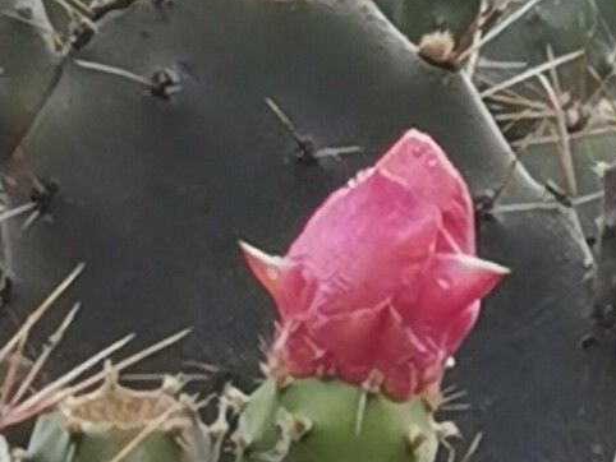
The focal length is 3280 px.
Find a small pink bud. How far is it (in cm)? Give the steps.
Pixel: (381, 276)
Opposite edges: (307, 375), (453, 166)
Size in pixels = sqrt((453 - 307)^2 + (375 - 166)^2) = 255 px
Actual size ≈ 3.9 cm
Depth = focal length * actual size / size in pixels = 3280 * 3.9 / 255 = 50.2 cm
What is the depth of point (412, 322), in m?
0.50
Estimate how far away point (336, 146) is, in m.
0.65
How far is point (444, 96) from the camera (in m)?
0.65
